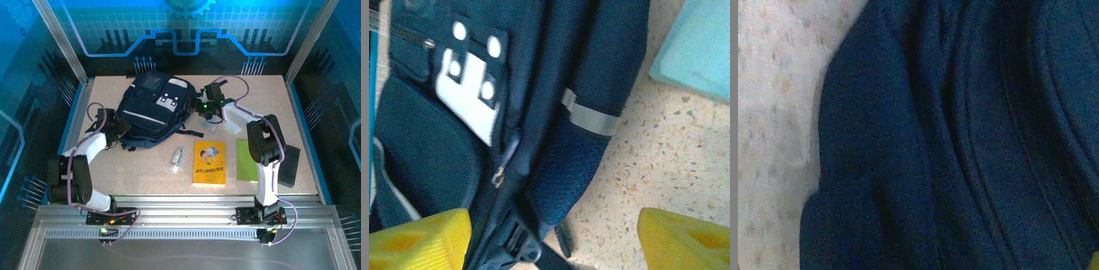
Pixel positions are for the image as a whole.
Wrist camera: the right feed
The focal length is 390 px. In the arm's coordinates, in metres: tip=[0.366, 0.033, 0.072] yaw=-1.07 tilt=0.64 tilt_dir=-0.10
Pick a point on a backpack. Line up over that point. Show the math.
Backpack: at (985, 150)
Going straight down, the gripper lands at: (858, 227)
Error right in the image ≈ 0.056 m
Error up in the image ≈ 0.029 m
Image right, in the arm's axes = (cos(yaw), sin(yaw)) = (cos(-1.07), sin(-1.07)) = (0.480, -0.877)
Image up, in the arm's axes = (-sin(yaw), cos(yaw)) = (0.877, 0.480)
Move = error right * image right + error up * image up = 0.056 * (0.480, -0.877) + 0.029 * (0.877, 0.480) = (0.052, -0.035) m
Goal = tip + move = (0.366, 0.033) + (0.052, -0.035) = (0.418, -0.002) m
Distance to move = sqrt(0.052^2 + (-0.035)^2) = 0.063 m
Already lined up (within 0.02 m)? 0.063 >= 0.02, so no
